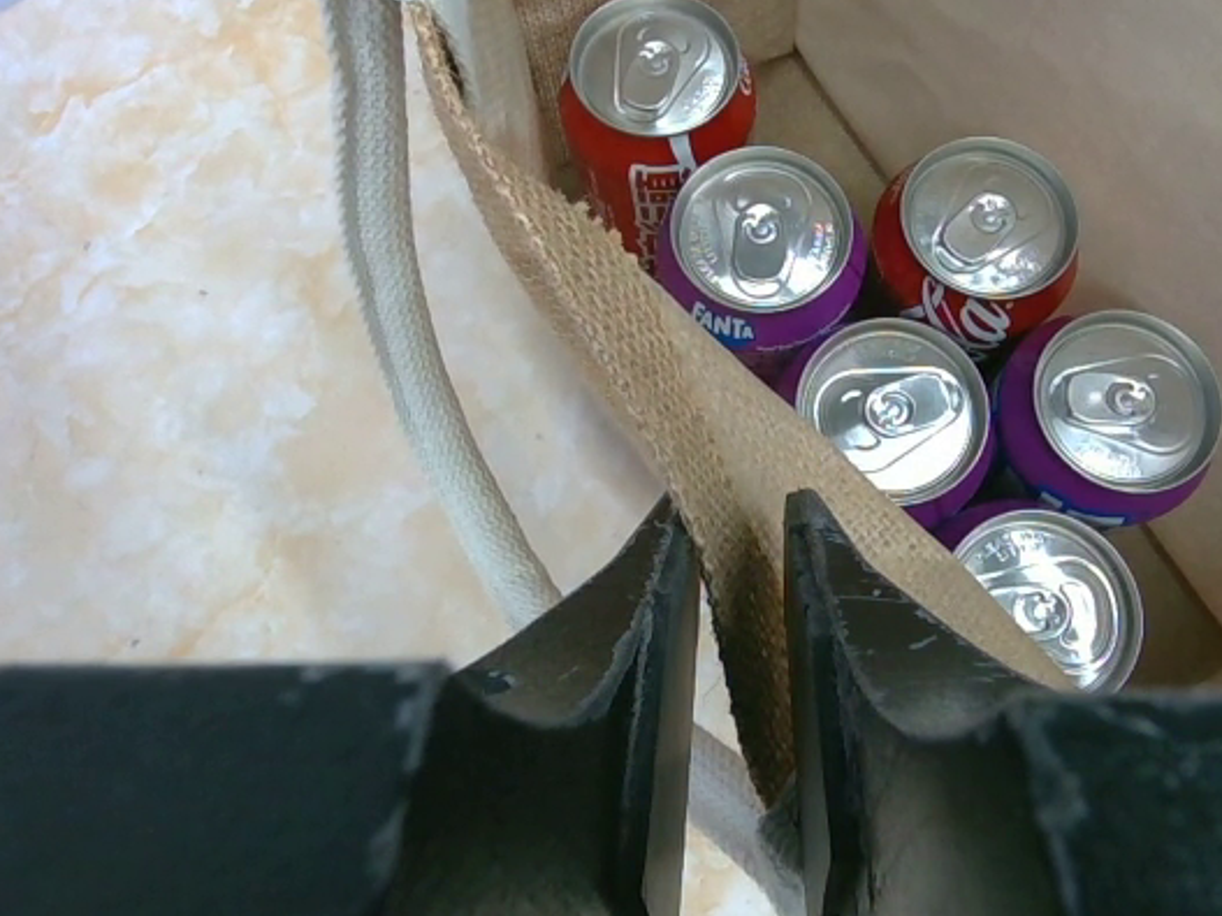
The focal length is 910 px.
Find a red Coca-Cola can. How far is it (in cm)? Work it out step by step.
Pixel: (659, 84)
Edge pixels: (587, 187), (716, 14)
Size in pixels = √((716 - 587)² + (187 - 14)²) = 216 px
Physical size ≈ 6.9 cm
Distance from the camera = focal length · physical size / size in pixels = 910 · 6.9 / 216 = 29.1 cm
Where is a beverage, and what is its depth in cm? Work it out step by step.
Pixel: (1107, 395)
Edge pixels: (998, 418), (1220, 418)
Size in pixels = 1220 - 998 = 222 px
Physical size ≈ 6.2 cm
Distance from the camera = focal length · physical size / size in pixels = 910 · 6.2 / 222 = 25.4 cm
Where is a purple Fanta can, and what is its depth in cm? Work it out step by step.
Pixel: (761, 256)
Edge pixels: (693, 173), (834, 324)
Size in pixels = √((834 - 693)² + (324 - 173)²) = 207 px
Physical size ≈ 6.2 cm
Distance from the camera = focal length · physical size / size in pixels = 910 · 6.2 / 207 = 27.3 cm
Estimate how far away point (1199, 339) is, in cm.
28.8
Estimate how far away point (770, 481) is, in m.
0.142
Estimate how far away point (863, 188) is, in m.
0.394
